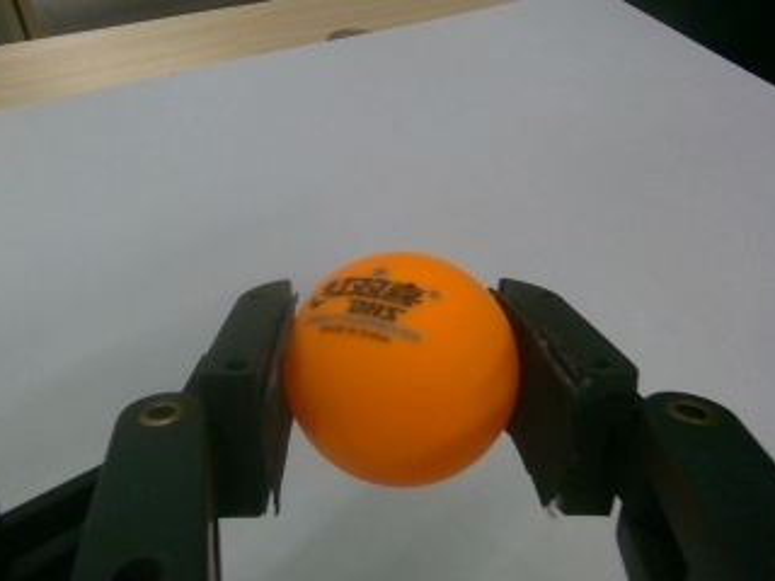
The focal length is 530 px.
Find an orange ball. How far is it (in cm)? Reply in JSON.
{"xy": [403, 359], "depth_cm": 6.8}
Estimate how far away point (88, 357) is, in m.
0.189
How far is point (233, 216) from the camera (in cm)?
24.1
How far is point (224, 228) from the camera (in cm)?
23.5
